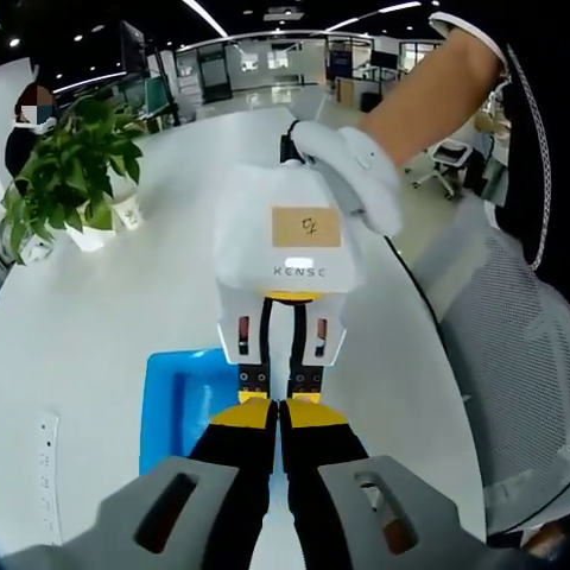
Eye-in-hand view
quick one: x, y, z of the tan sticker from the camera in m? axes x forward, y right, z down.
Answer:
0.087, 0.008, -0.021
